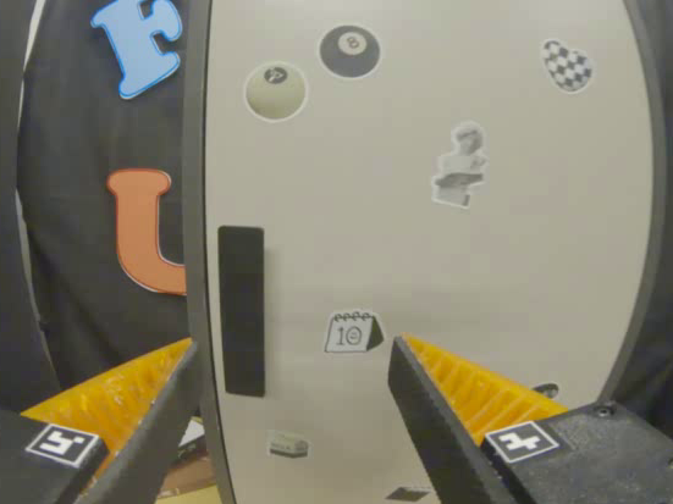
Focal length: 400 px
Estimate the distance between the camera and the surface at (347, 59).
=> Estimated at 247 mm.
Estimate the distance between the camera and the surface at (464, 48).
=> Estimated at 241 mm.
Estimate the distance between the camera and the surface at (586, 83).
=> Estimated at 241 mm.
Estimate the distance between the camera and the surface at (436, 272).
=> Estimated at 279 mm.
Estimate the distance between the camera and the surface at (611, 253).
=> Estimated at 272 mm.
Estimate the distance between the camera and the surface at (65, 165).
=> Estimated at 750 mm.
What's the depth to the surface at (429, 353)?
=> 142 mm or so.
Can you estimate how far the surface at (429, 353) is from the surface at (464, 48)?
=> About 236 mm, straight-line.
